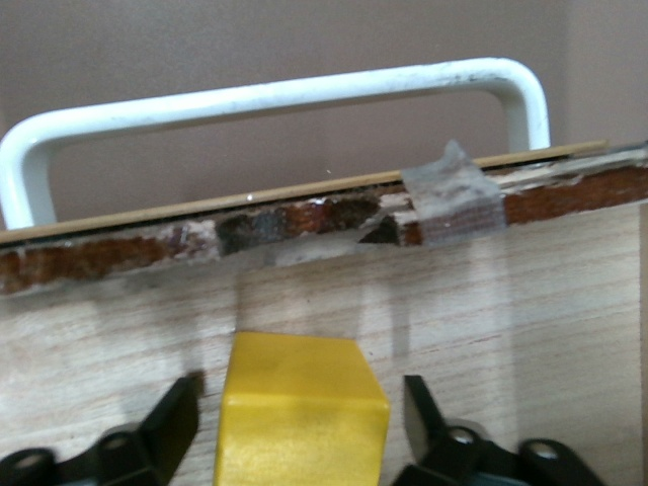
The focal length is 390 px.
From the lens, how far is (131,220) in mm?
100

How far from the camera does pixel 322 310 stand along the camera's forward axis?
158mm

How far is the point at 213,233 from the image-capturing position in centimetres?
8.4

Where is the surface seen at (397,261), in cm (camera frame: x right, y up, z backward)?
(2.9, -0.7, -15.9)

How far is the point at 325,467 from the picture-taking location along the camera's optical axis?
0.12 meters

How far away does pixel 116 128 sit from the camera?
0.353 feet

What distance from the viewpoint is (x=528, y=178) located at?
0.09 m

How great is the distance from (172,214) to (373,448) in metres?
0.09

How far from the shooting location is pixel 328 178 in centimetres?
25.5

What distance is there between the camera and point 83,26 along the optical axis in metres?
0.21

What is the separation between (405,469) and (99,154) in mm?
234

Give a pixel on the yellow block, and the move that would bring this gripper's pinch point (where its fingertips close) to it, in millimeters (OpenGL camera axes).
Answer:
(301, 420), offset (4, 9, 51)

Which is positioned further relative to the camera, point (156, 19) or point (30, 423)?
point (156, 19)

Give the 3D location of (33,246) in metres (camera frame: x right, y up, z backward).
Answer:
(-0.060, 0.000, -0.079)

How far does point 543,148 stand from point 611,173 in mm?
35

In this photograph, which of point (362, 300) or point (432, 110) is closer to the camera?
point (362, 300)

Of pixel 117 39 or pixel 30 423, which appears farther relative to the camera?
pixel 117 39

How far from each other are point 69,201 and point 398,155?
8.15 inches
